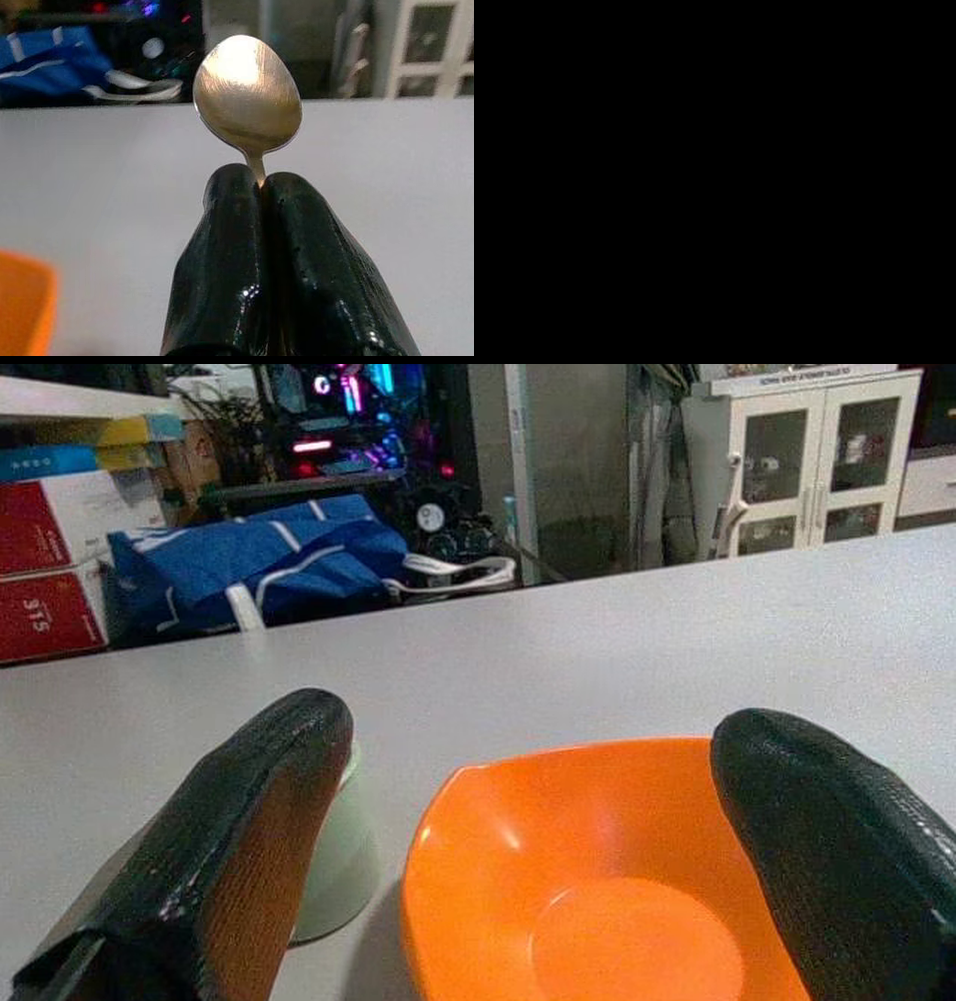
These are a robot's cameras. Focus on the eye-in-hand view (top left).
How far away does the metal spoon at pixel (248, 107) sit from the point where this was shot?
About 0.124 metres.

Of the surface at (286, 95) and the surface at (235, 245), which has the smaller depth?
The surface at (235, 245).

Let me know the depth of the surface at (73, 28).
About 0.780 metres.

From where this photo was taken, how far away is the surface at (282, 239)?
About 0.071 metres.

How far away does the surface at (331, 245) sit from the point where this was shot?
About 0.065 metres.

Depth check: is the surface at (83, 33) in front of the surface at (317, 254) from the camera's point of view? Yes or no?
No.

How far do you reckon the surface at (83, 33) is from the surface at (317, 254)?
About 0.846 metres.

